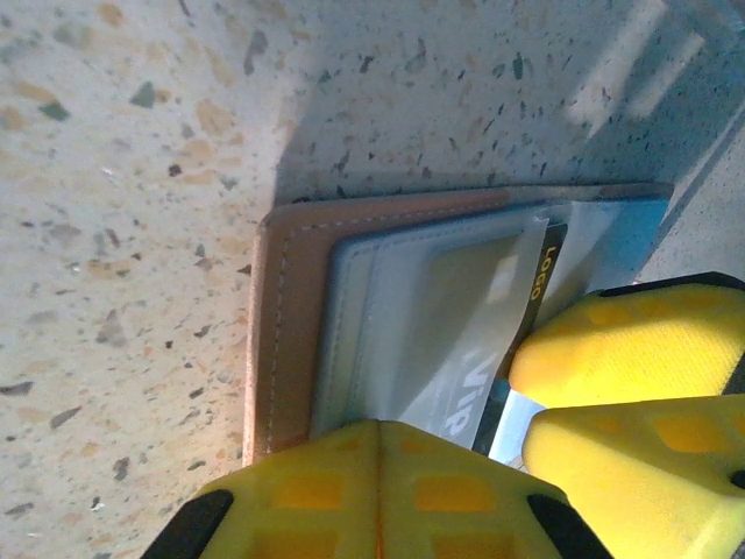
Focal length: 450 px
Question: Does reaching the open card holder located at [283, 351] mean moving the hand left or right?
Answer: left

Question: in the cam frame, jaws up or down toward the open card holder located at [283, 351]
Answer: up

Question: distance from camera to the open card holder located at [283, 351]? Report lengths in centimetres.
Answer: 7.3cm

